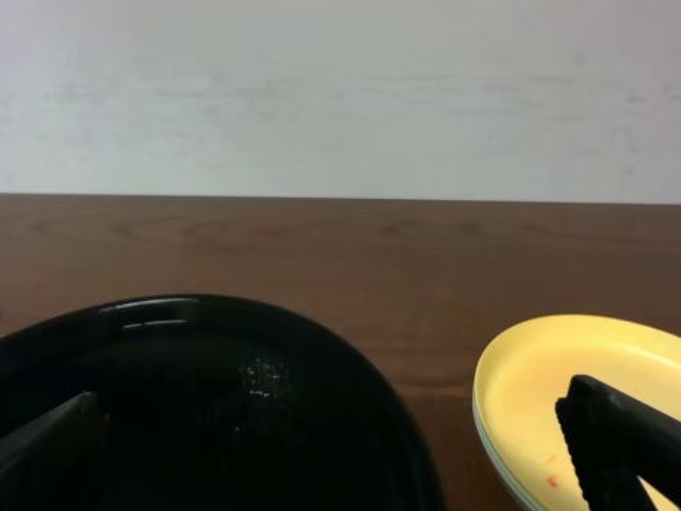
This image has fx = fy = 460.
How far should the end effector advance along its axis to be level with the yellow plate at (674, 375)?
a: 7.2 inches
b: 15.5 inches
a
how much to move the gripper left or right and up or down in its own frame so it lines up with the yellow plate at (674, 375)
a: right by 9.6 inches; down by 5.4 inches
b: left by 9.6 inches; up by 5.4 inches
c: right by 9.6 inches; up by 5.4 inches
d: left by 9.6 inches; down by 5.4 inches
a
